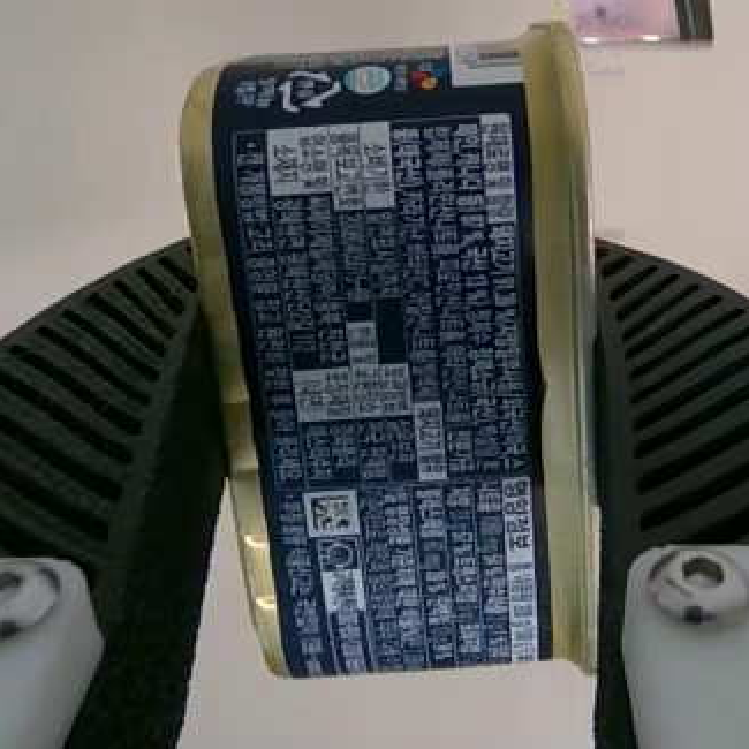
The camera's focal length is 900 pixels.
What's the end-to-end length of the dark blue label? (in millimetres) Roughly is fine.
83 mm

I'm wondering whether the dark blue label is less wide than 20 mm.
No

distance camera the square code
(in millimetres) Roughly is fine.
118 mm

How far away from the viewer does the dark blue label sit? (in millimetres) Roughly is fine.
112 mm

